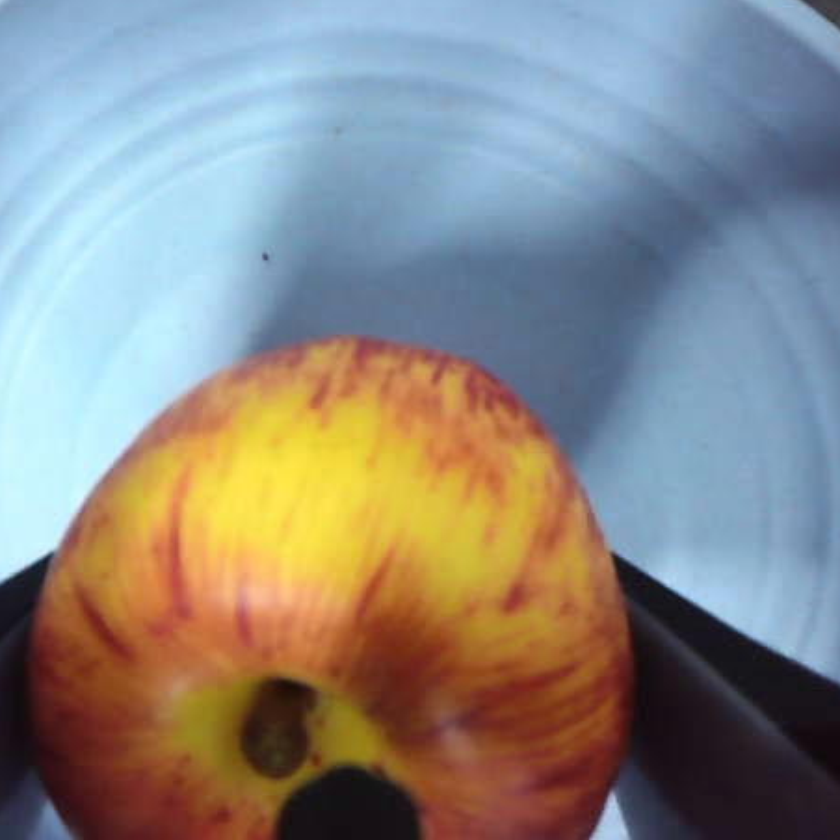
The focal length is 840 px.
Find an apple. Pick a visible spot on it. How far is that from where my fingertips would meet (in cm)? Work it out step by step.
Where the fingertips would meet: at (335, 553), depth ≈ 13.4 cm
Apple: at (341, 562), depth ≈ 7.6 cm
Ahead = object depth - fingertip depth = 7.6 - 13.4 = -5.8 cm
Right of the fingertips ≈ 0.1 cm
Down from the fingertips ≈ -1.0 cm
Straight-line distance = sqrt(ahead^2 + right^2 + down^2) = sqrt((-5.8)^2 + 0.1^2 + (-1.0)^2) = 5.9 cm
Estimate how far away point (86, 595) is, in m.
0.08
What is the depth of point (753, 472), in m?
0.14
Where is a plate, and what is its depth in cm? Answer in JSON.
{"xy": [612, 175], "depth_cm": 13.0}
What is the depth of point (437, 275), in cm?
13.9
